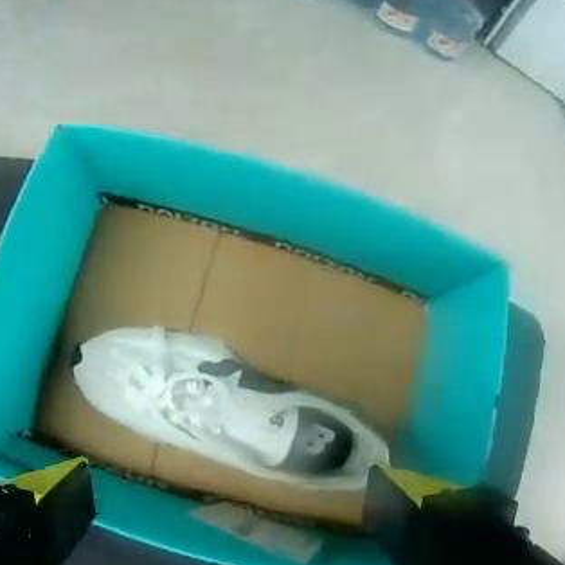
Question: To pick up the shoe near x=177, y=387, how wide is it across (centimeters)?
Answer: Just about 8.3 cm.

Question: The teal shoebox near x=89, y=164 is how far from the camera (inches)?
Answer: Depth: 12.6 in.

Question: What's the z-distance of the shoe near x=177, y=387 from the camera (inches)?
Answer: The shoe near x=177, y=387 sits about 11.8 in away.

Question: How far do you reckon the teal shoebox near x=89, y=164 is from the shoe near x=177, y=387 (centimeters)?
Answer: They're about 22.5 cm apart.

